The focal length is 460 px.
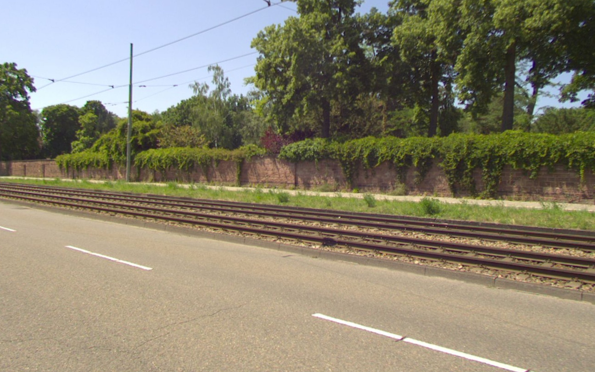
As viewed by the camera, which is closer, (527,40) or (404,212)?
(404,212)

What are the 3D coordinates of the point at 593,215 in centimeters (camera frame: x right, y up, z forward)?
(740, -70, 1190)

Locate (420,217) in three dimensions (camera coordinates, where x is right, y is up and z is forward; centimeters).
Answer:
(346, -84, 1319)

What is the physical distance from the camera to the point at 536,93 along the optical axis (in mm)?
48260

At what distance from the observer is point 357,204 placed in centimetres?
1593

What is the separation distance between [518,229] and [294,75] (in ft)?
57.1

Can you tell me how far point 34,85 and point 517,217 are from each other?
2927 inches

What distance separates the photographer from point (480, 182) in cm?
2079

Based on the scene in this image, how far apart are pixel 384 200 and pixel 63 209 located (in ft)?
37.2

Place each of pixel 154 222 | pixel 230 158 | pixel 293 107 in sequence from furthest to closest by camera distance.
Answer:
pixel 230 158 → pixel 293 107 → pixel 154 222

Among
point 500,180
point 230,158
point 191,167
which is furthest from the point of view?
point 191,167

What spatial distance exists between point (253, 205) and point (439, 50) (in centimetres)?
1816

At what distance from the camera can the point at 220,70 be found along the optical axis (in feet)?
181

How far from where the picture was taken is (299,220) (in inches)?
520

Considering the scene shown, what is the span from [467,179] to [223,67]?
4053 cm

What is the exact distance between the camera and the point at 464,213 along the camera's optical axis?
44.3 ft

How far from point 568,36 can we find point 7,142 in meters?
75.0

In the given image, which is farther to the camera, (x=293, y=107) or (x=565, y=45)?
(x=293, y=107)

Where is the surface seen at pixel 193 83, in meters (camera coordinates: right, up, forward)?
(-13.25, 12.54, 56.66)

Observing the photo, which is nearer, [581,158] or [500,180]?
[581,158]

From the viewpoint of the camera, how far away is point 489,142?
20.1 meters

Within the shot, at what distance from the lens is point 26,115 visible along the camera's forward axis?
6493 cm

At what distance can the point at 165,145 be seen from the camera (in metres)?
37.4
